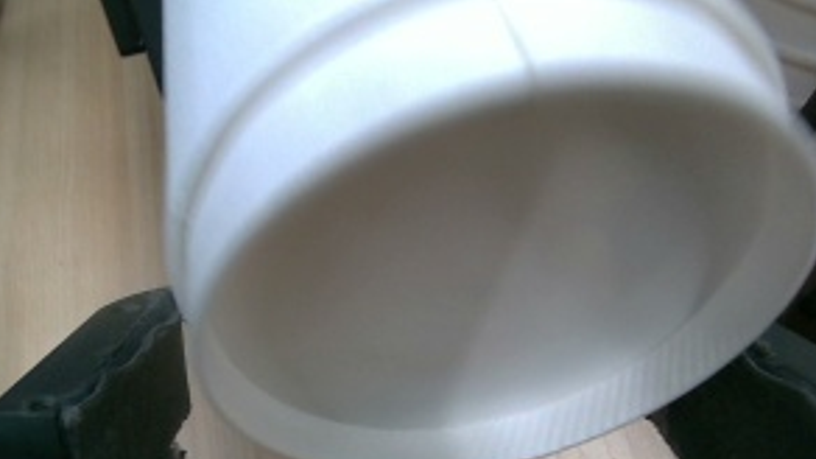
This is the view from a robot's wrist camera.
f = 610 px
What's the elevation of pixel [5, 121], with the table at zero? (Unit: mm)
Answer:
about 0 millimetres
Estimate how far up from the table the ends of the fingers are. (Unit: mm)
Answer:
about 87 millimetres
